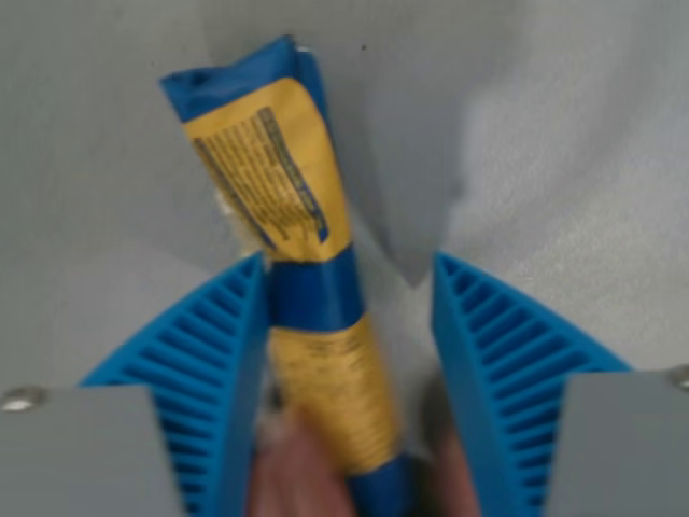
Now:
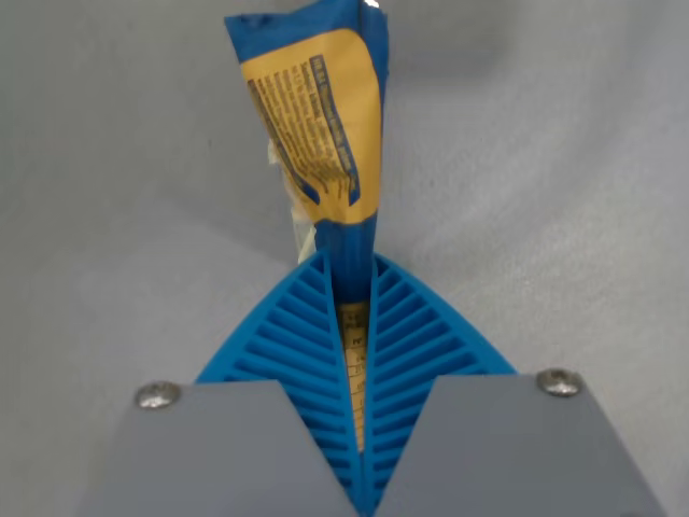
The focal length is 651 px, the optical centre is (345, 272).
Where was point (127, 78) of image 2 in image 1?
[115, 68]
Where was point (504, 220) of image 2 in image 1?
[506, 214]
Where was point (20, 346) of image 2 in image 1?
[10, 344]
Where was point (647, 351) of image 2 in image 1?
[653, 348]
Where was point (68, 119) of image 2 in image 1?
[54, 110]
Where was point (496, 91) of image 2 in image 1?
[499, 80]
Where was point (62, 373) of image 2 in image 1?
[53, 372]
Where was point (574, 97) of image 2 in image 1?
[579, 86]
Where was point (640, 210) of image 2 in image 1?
[647, 203]
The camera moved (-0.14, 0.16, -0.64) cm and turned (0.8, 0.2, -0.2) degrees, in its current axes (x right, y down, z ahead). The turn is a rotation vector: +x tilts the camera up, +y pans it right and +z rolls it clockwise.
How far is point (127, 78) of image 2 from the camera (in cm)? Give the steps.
In image 1: (115, 68)
Lens distortion: small
Corrected for the turn = (115, 68) rotated by (-0.8, -0.2, 0.2) degrees = (114, 77)
Disparity in x = 114 - 127 = -13 px
Pixels from centre = 114 - 345 = -231 px
Depth = (focal length * move right - pixels from centre * move ahead) / disparity = (651 * (-0.14) - (-231) * (-0.64)) / (-13) = (-91.14 - 147.84) / (-13) = -238.98 / (-13) = 18.4 cm
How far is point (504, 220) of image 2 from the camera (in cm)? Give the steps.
In image 1: (506, 214)
Lens distortion: small
Corrected for the turn = (506, 214) rotated by (-0.8, -0.2, 0.2) degrees = (504, 224)
Disparity in y = 224 - 220 = 4 px, too small to triangulate
Depth by eye ~ 21.1 cm
